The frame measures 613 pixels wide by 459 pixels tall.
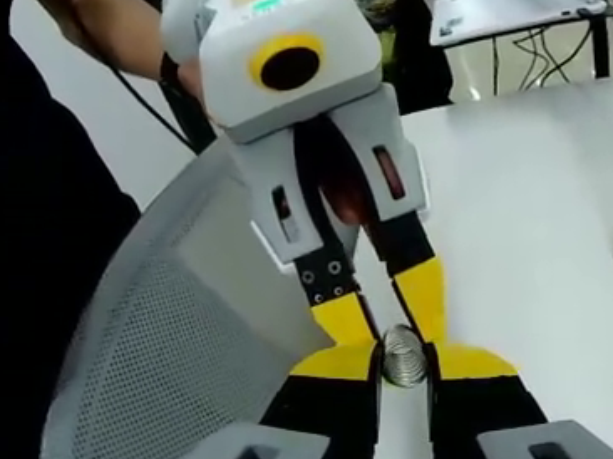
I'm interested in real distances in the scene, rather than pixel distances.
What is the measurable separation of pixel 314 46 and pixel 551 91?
1.726 ft

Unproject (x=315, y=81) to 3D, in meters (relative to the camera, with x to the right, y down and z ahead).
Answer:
(0.002, -0.056, 0.128)

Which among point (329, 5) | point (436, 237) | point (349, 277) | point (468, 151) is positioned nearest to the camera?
point (329, 5)

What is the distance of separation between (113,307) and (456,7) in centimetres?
66.4

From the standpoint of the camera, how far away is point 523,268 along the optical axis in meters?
0.262

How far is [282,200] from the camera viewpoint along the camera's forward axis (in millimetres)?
162

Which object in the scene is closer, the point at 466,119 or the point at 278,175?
the point at 278,175

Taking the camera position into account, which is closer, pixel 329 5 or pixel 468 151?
pixel 329 5

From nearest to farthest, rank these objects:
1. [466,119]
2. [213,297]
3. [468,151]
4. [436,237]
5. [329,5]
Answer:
1. [329,5]
2. [213,297]
3. [436,237]
4. [468,151]
5. [466,119]

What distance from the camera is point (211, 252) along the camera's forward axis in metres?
0.319

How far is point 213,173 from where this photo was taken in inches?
13.22

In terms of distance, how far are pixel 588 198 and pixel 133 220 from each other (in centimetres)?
43.4

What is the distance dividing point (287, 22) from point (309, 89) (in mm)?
33

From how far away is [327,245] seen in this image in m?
0.152

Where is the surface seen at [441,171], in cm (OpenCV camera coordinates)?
(16.5, -7.1, 41.1)

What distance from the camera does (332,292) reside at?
0.148 meters

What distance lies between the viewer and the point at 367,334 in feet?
0.466

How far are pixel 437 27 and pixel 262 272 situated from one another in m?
0.431

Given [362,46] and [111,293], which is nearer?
[362,46]

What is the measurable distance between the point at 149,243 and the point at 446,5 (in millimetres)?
635

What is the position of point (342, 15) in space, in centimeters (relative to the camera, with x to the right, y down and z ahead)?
(0.9, -7.3, 10.6)

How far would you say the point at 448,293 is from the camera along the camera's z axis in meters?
0.284

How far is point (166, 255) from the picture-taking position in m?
0.286
